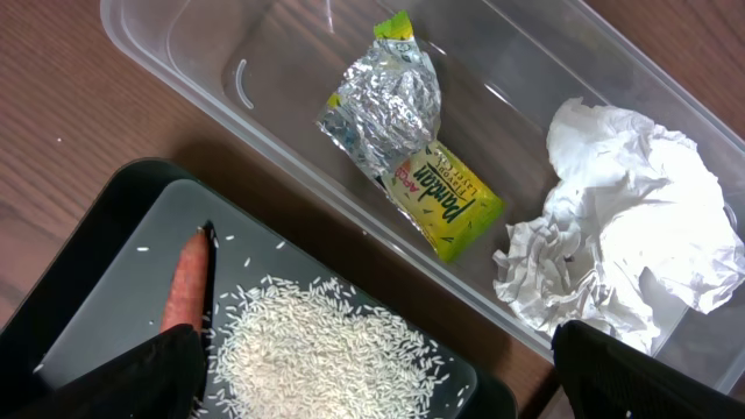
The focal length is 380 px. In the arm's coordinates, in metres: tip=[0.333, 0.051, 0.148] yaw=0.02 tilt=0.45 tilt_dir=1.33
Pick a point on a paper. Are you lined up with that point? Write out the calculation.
Paper: at (632, 221)
Spot straight below the gripper: (343, 255)
Error right in the picture: about 0.156 m
Error up in the picture: about 0.027 m
Picture right, in the arm's axes = (cos(yaw), sin(yaw)) = (cos(0.02), sin(0.02)) = (1.000, 0.020)
Picture up, in the arm's axes = (-sin(yaw), cos(yaw)) = (-0.020, 1.000)
Move = error right * picture right + error up * picture up = 0.156 * (1.000, 0.020) + 0.027 * (-0.020, 1.000) = (0.155, 0.030) m
Target = tip + move = (0.333, 0.051) + (0.155, 0.030) = (0.488, 0.081) m
Distance to move = sqrt(0.155^2 + 0.030^2) = 0.158 m
Lined up (within 0.02 m)? 0.158 >= 0.02, so no
